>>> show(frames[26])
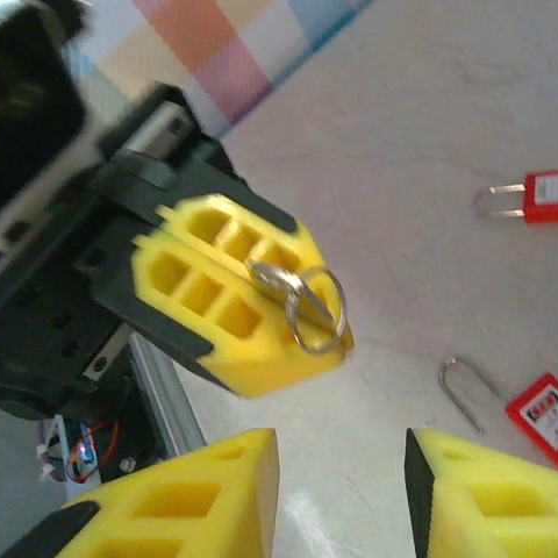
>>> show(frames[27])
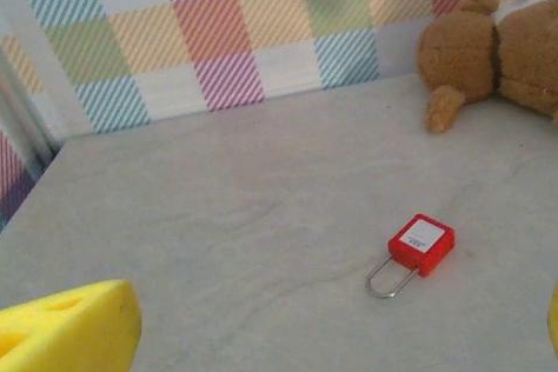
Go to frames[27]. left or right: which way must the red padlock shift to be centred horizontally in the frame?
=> Left
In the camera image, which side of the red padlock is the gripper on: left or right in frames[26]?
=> Left
